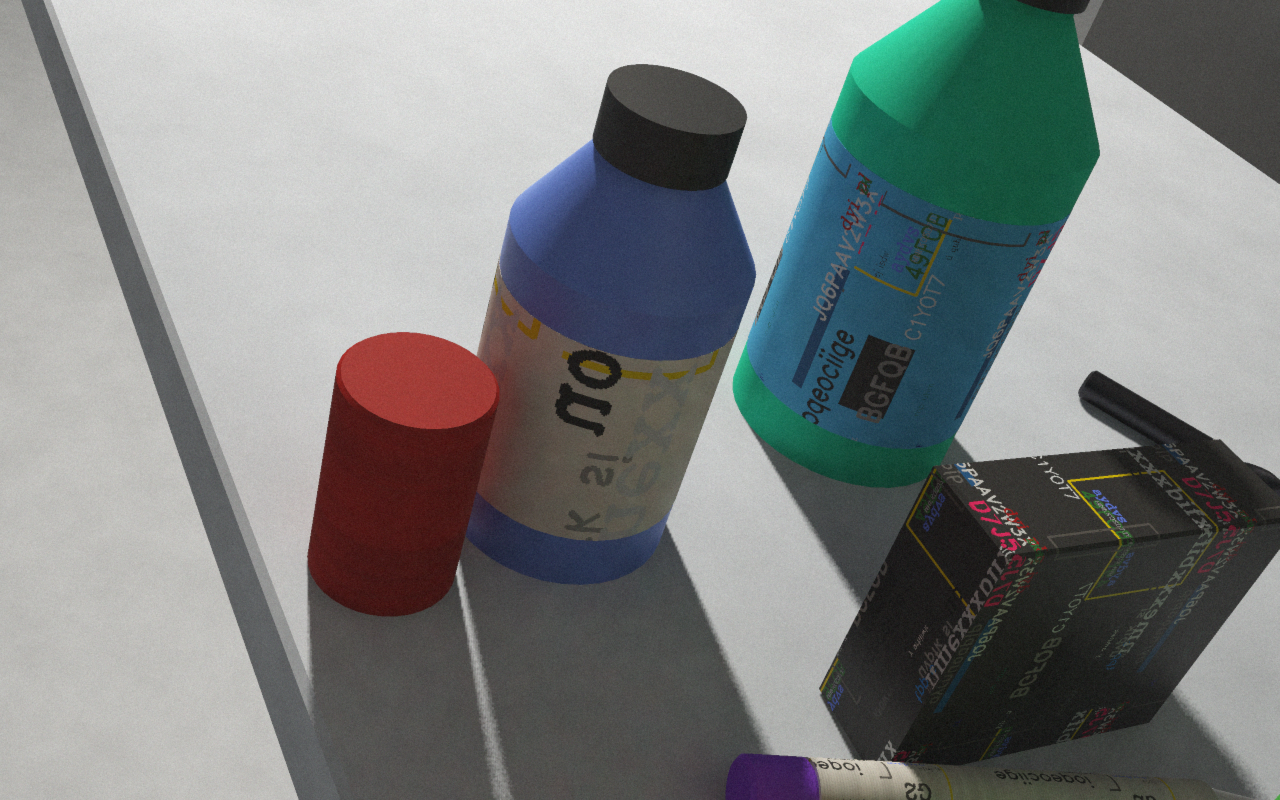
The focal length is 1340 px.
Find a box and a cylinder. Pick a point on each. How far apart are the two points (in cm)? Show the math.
Box: pixel (1048, 599), depth ≈ 27.2 cm
Cylinder: pixel (399, 471), depth ≈ 27.2 cm
Offset in the image plane ≈ 13.4 cm
Depth offset = 27.2 − 27.2 = 0.0 cm
Straight-line distance = √(offset in the image plane² + depth offset²) = √(13.4² + 0.0²) = 13.4 cm
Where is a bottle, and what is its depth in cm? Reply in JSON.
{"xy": [612, 330], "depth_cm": 27.7}
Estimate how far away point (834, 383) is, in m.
0.366
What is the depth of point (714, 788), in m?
0.285
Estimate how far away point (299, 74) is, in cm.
49.2
